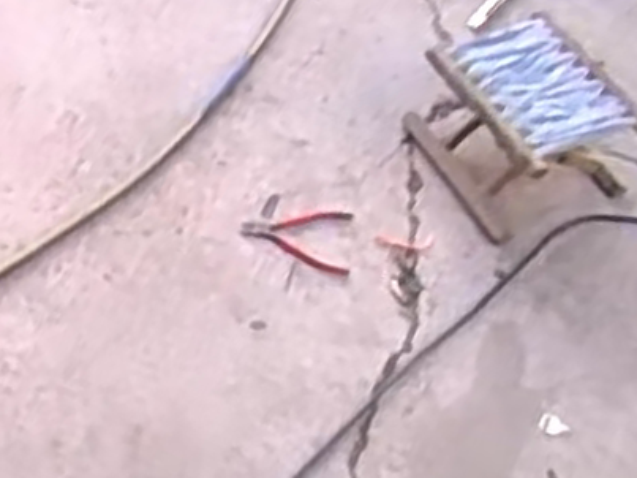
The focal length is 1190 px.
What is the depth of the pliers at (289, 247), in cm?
158.7
